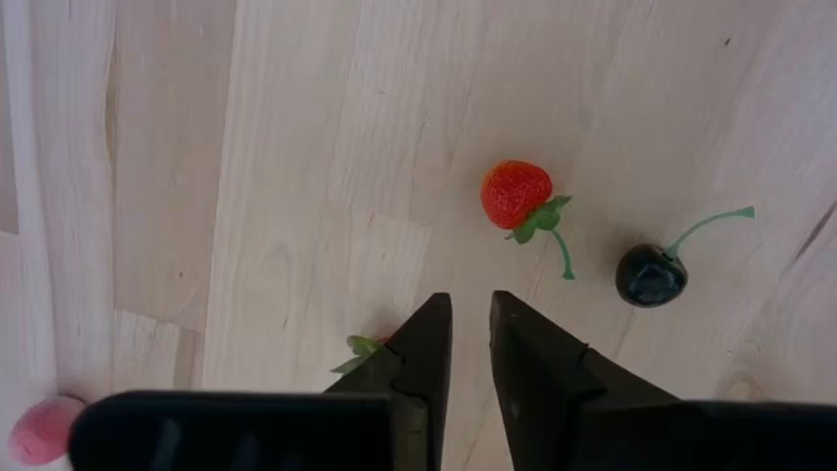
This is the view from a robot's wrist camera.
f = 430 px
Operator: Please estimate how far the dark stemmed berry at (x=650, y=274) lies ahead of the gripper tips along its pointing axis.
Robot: Roughly 0.045 m
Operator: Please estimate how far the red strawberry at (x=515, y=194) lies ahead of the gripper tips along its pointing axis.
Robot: Roughly 0.056 m
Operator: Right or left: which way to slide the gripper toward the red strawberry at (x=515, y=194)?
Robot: Right
